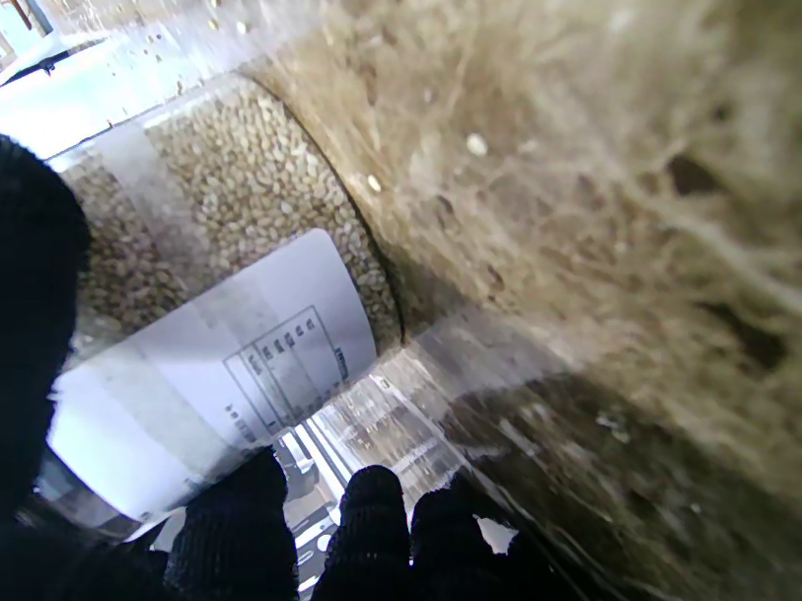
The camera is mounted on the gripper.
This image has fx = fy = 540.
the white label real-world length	5.9 cm
